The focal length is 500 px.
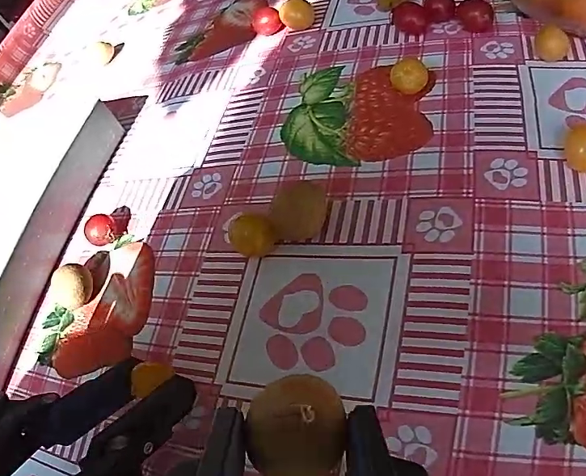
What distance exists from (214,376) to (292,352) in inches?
1.42

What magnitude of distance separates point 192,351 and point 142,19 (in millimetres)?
382

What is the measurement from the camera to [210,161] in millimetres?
283

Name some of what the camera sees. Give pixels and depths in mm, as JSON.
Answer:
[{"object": "round brown-green fruit", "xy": [295, 426], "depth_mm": 109}]

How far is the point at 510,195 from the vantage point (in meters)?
0.20

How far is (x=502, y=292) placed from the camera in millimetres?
177

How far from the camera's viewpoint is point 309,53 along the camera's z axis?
12.13 inches

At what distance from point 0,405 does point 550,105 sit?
29.0 cm

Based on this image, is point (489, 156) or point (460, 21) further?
point (460, 21)

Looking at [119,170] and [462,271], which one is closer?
[462,271]

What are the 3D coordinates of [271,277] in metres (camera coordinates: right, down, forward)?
(-0.010, 0.018, 0.221)

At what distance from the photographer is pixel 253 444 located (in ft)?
0.36

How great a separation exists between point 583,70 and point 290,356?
0.690ft

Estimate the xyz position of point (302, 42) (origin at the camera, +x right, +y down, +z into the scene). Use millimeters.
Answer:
(6, -133, 319)

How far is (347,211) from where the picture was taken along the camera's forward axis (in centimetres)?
22.6

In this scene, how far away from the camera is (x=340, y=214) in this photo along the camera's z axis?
0.745ft

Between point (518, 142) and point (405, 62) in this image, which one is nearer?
point (518, 142)

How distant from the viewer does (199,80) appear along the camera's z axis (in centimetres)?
33.6
